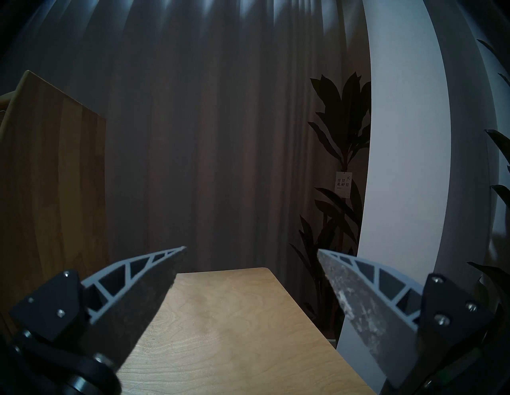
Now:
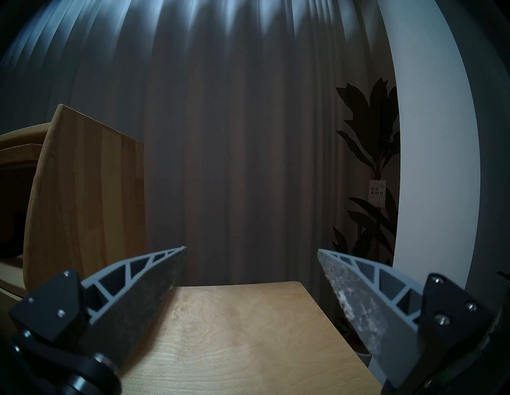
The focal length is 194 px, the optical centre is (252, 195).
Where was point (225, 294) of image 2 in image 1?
[191, 281]
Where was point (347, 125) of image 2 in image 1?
[318, 117]
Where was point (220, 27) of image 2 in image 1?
[197, 7]
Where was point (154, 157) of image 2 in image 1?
[117, 138]
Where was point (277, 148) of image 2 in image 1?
[249, 135]
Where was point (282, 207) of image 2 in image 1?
[251, 195]
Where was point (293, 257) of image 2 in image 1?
[261, 244]
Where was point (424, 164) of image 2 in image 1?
[392, 155]
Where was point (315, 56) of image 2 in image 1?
[292, 46]
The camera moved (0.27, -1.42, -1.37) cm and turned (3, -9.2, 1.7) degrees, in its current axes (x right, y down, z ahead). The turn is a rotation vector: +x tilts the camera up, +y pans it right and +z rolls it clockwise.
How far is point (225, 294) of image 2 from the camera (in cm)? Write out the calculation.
Same point in image 1: (191, 281)
Lens distortion: small
Corrected for the turn = (191, 281) rotated by (-3, 9.2, -1.7) degrees = (225, 291)
Parallax in y = 291 − 294 = -3 px, too small to triangulate
Depth by eye ≈ 48.5 cm
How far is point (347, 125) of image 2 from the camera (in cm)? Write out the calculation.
Same point in image 1: (318, 117)
Lens distortion: small
Corrected for the turn = (318, 117) rotated by (-3, 9.2, -1.7) degrees = (351, 121)
Parallax in x = 351 − 347 = 4 px, too small to triangulate
Depth by eye ≈ 112.6 cm
